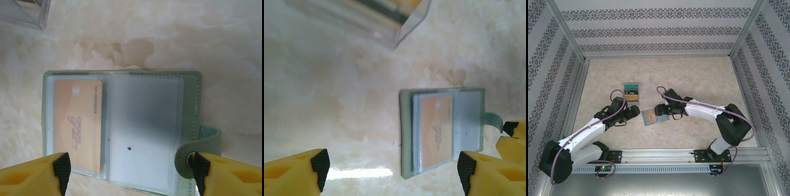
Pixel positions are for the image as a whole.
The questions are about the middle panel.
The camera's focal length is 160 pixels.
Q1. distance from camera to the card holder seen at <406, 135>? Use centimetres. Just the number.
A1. 18.7

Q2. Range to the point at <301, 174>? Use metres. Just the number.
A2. 0.068

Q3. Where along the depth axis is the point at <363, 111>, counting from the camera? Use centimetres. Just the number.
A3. 16.2

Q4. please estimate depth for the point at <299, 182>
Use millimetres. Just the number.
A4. 67

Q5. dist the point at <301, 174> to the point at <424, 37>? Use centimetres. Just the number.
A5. 18.5

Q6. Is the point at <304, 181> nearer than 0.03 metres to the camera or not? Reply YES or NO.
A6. NO

